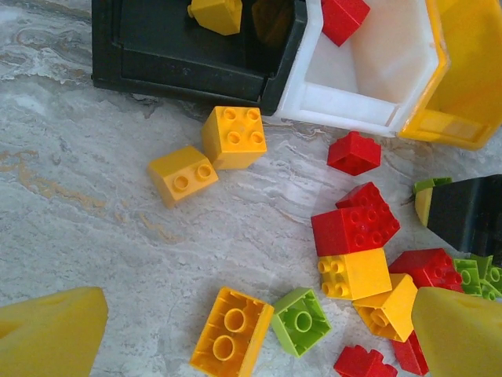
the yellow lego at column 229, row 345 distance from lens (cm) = 17.8
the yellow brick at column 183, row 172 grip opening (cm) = 3.7
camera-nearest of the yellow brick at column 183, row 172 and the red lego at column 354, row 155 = yellow brick
